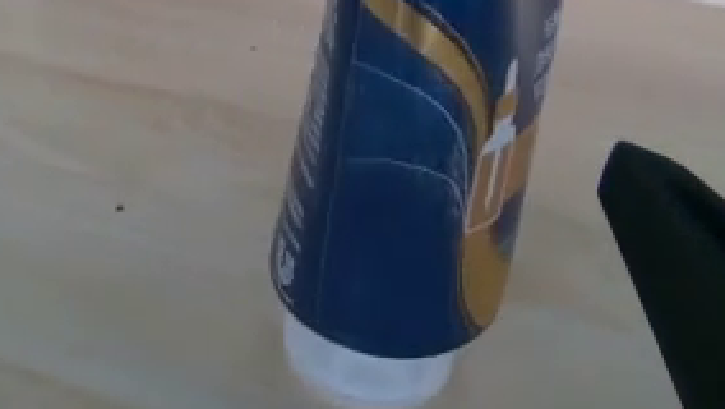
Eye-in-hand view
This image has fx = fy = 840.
Q1. From the camera's point of view, how much farther is pixel (353,402) than the tube at (435,131)?
A: 27 cm
B: 7 cm
C: 14 cm
D: 3 cm
A1. D

Q2. Who is nearer to the camera, pixel (144,6) or pixel (179,259)?
A: pixel (179,259)
B: pixel (144,6)
A2. A

Q3. Pixel (111,285) closer than pixel (95,139)?
A: No
B: Yes
A3. B

